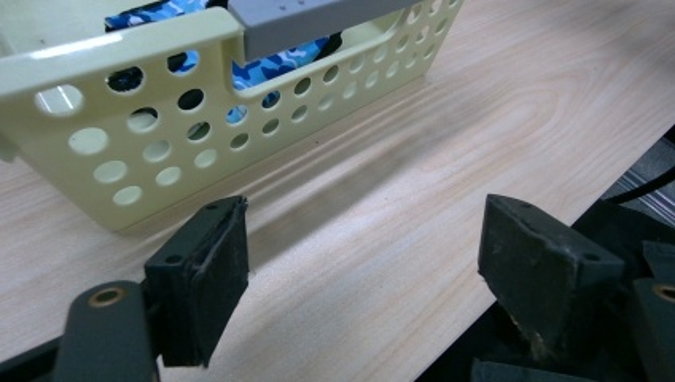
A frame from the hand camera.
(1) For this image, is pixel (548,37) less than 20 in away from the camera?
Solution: Yes.
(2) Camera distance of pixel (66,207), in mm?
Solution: Approx. 135 mm.
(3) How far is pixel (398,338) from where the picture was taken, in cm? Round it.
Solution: Approx. 13 cm.
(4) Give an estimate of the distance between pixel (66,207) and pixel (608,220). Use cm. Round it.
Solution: Approx. 36 cm.
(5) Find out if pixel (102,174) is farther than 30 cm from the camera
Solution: No.
